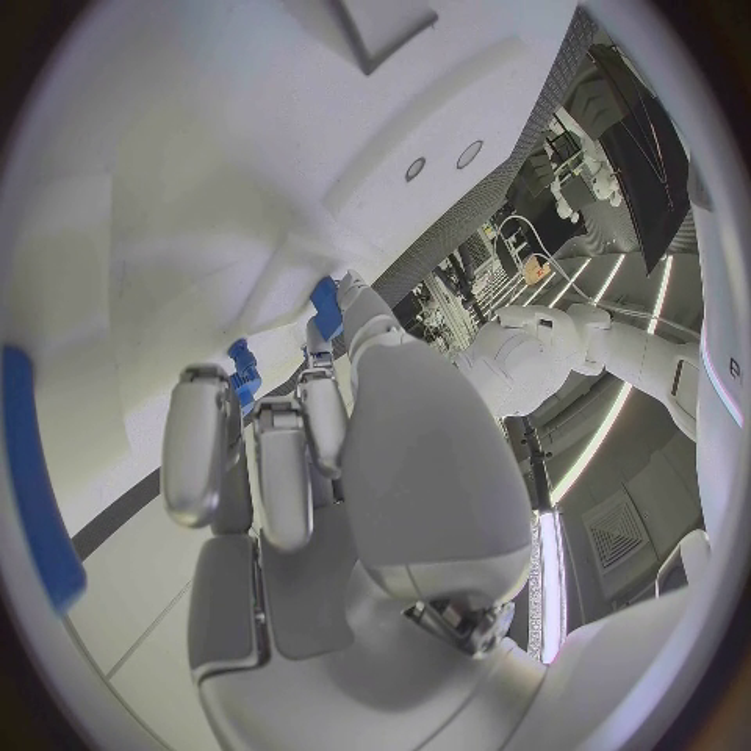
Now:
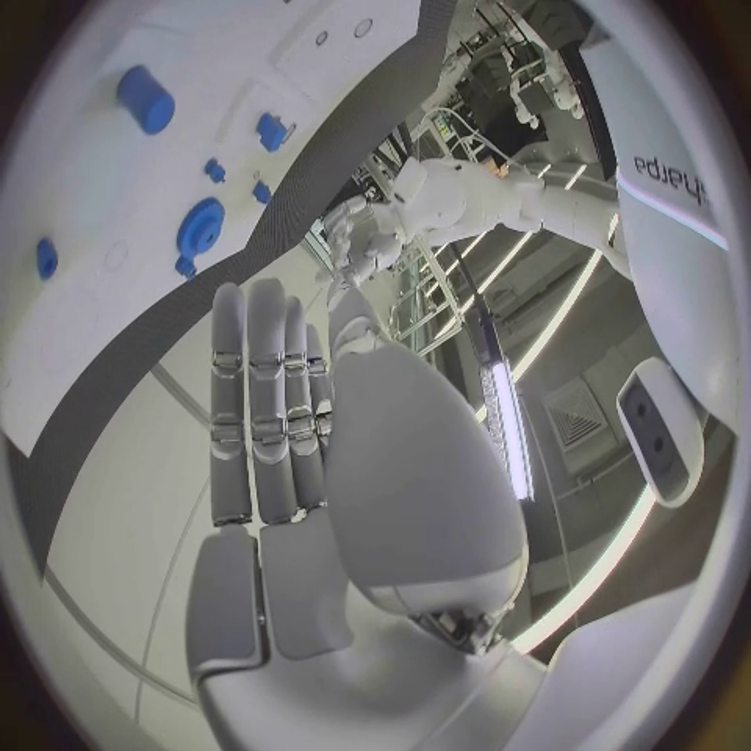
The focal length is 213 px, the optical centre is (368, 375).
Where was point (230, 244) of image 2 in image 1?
[269, 387]
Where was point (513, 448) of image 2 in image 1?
[551, 607]
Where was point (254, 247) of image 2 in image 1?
[298, 375]
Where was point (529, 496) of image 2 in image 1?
[560, 661]
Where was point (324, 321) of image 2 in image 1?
hidden
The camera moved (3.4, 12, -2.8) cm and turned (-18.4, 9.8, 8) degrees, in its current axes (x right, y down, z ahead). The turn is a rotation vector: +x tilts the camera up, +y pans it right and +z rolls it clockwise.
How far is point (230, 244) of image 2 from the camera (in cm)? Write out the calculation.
Same point in image 1: (269, 387)
Lens distortion: too large to triangulate
Estimated depth ~ 27.4 cm
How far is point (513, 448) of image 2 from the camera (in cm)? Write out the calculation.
Same point in image 1: (551, 607)
Lens distortion: too large to triangulate
Estimated depth ~ 54.4 cm
